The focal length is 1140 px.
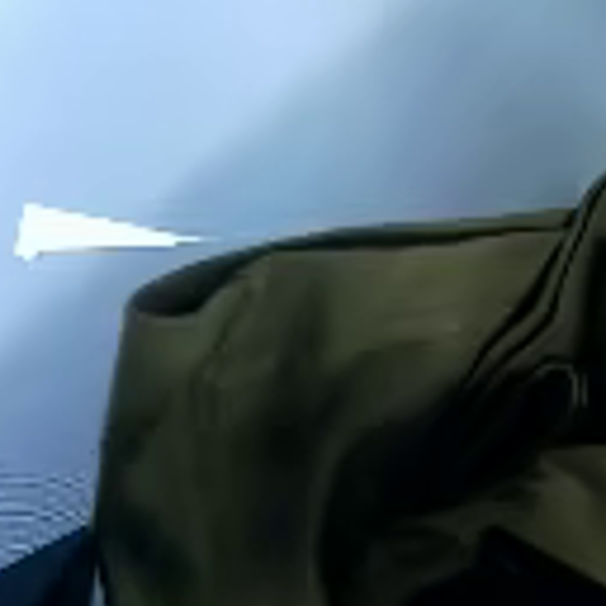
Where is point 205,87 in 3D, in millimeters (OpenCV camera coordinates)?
(-11, -24, 127)

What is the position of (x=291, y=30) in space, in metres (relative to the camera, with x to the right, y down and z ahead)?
(-0.001, -0.031, 0.132)

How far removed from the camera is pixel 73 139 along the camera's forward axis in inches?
4.74

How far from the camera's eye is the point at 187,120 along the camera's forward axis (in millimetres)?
127

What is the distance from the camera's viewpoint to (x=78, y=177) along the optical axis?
0.398 feet

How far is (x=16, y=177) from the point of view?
0.118 metres

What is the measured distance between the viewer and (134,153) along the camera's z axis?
0.124 m

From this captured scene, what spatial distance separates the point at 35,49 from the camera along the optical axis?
0.116 meters

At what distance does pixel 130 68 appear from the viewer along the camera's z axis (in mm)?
122

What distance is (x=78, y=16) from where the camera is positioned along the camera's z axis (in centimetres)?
11.8

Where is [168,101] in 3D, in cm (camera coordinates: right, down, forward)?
(-1.5, -2.2, 12.5)

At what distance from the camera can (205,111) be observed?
0.128 m
